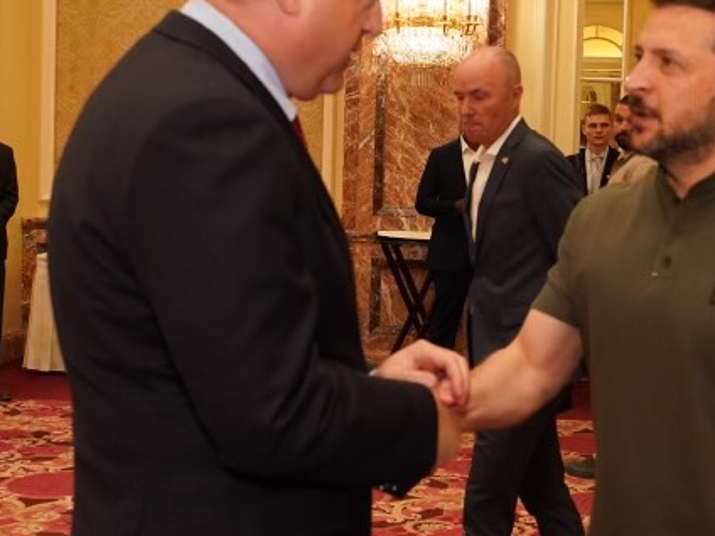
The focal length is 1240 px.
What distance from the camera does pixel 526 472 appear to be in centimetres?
340

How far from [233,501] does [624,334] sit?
64 cm

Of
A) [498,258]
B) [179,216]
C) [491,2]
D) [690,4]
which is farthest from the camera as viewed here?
[491,2]

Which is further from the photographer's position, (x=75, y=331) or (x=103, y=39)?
(x=103, y=39)

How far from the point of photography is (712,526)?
1669 millimetres

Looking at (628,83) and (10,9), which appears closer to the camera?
(628,83)

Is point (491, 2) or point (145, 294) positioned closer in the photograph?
point (145, 294)

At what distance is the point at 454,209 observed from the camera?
6755 mm

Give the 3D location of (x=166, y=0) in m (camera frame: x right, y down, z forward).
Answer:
(-1.33, -1.87, 8.77)

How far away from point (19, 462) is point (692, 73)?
15.5ft

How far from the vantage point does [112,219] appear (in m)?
1.38

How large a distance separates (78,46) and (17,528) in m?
4.78

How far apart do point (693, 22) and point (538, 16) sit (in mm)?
6336

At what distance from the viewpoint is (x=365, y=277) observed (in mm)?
8145

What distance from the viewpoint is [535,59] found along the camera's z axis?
312 inches

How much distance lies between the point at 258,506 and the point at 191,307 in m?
0.26

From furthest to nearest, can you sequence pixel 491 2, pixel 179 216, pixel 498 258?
pixel 491 2 > pixel 498 258 > pixel 179 216

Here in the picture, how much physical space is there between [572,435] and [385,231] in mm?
2066

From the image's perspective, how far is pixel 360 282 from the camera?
8.16 m

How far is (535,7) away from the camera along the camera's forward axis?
7.95m

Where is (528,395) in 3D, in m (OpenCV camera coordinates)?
(0.28, 0.21, 2.02)

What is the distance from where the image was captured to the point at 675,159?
1.77m

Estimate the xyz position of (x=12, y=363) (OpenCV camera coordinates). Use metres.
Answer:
(-2.30, 0.64, 8.58)
